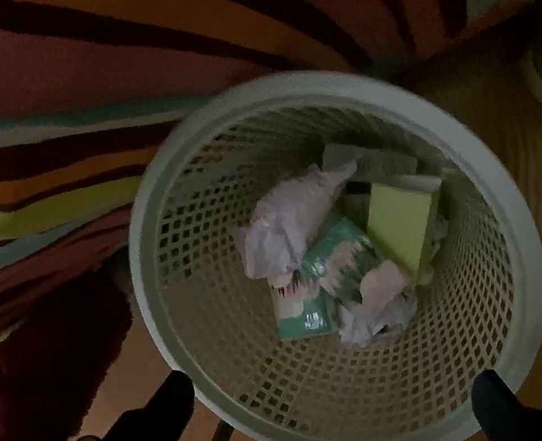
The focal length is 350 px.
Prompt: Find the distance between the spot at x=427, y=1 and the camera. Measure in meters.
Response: 0.118

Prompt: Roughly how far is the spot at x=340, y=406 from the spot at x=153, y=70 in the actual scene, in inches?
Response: 9.7

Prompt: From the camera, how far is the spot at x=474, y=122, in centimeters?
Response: 28.9

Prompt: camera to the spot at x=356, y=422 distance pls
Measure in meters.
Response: 0.211

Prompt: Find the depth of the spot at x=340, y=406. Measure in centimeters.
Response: 22.9

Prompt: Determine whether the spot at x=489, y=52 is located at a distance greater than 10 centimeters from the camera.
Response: yes

